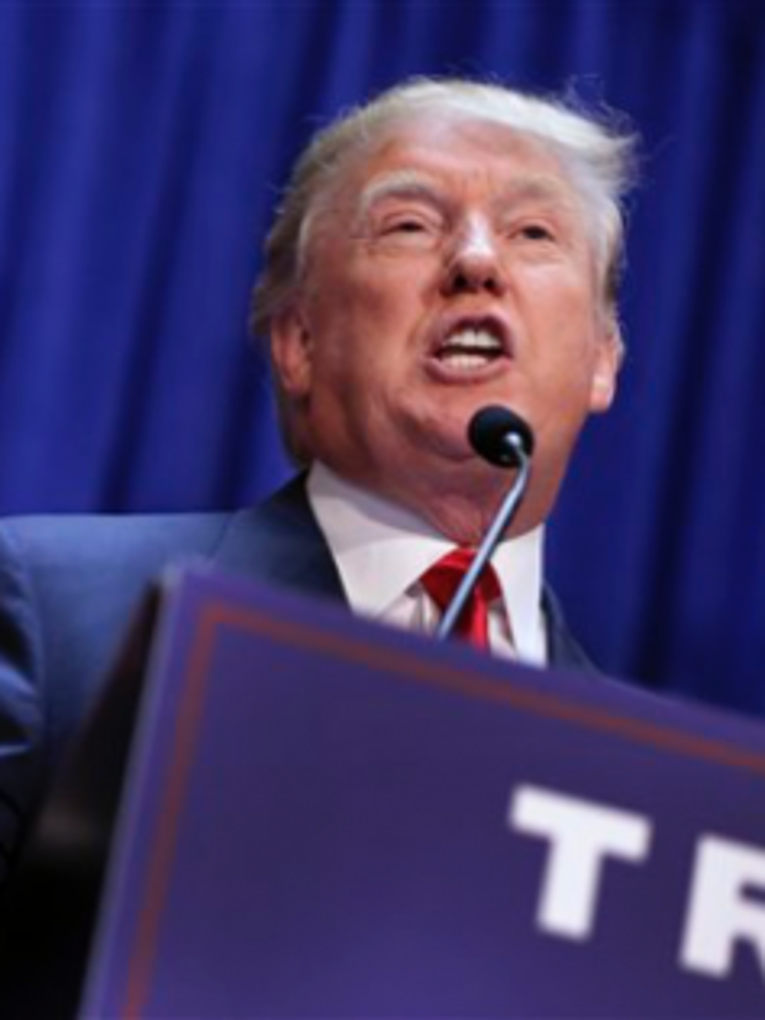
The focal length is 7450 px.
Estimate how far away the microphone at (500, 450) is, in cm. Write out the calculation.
Edges: (486, 406), (450, 635)
Physical span across the line of sight ≈ 10.1 cm
Apparent span = √((486 - 450)² + (635 - 406)²) = 232 px
Distance from the camera = focal length × physical span / apparent span = 7450 × 10.1 / 232 = 324.3 cm
